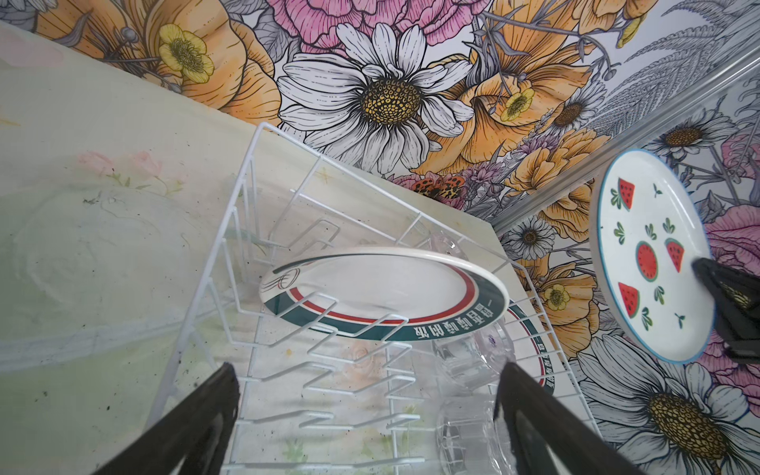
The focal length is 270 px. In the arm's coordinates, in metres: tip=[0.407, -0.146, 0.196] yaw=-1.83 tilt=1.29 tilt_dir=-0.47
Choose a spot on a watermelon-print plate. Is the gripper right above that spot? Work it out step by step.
Watermelon-print plate: pixel (647, 240)
Where the gripper would land: (226, 448)
Offset right in the image ≈ 0.312 m
Offset up in the image ≈ 0.158 m
Image right, in the arm's axes = (cos(yaw), sin(yaw)) = (cos(-1.83), sin(-1.83)) = (-0.256, -0.967)
Image up, in the arm's axes = (-sin(yaw), cos(yaw)) = (0.967, -0.256)
Move = offset right · image right + offset up · image up = 0.312 · (-0.256, -0.967) + 0.158 · (0.967, -0.256) = (0.073, -0.342) m
Target = tip + move = (0.407, -0.146) + (0.073, -0.342) = (0.480, -0.488) m
Distance to move = √(0.073² + (-0.342)²) = 0.350 m
Lined up (within 0.02 m)? 0.350 ≥ 0.02, so no
